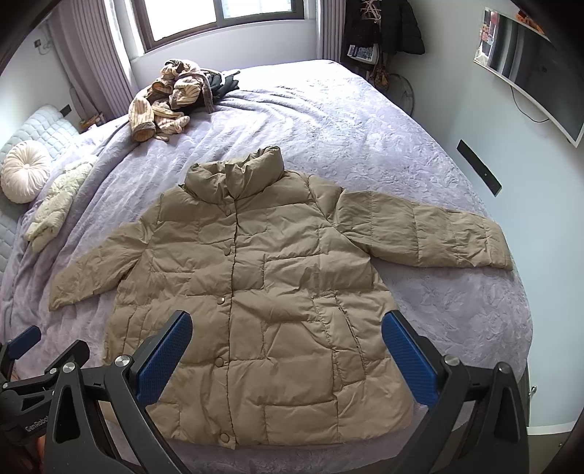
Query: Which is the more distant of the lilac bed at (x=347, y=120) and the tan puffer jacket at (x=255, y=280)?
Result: the lilac bed
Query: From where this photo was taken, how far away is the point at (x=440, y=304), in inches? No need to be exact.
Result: 13 in
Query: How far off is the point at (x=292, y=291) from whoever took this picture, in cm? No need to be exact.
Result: 36 cm
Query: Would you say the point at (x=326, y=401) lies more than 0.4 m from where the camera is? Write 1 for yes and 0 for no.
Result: 0
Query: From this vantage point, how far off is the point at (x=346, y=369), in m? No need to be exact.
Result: 0.28 m
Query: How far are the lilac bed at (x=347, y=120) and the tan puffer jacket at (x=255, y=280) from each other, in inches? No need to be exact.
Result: 25 in
